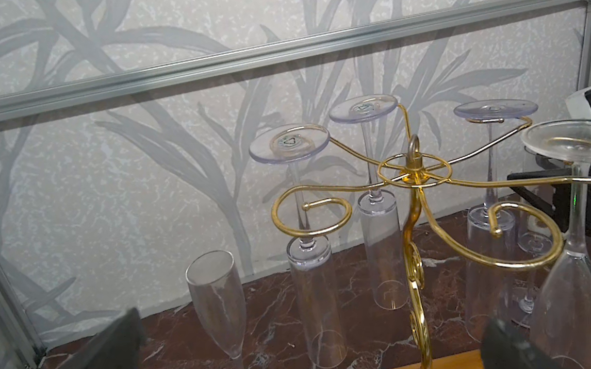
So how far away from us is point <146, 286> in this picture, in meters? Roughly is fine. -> Somewhere near 0.69 m.
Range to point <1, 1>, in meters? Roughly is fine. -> That's 0.46 m.
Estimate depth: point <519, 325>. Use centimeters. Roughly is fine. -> About 51 cm.
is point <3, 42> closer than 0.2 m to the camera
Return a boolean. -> False
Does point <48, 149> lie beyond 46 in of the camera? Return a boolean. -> False
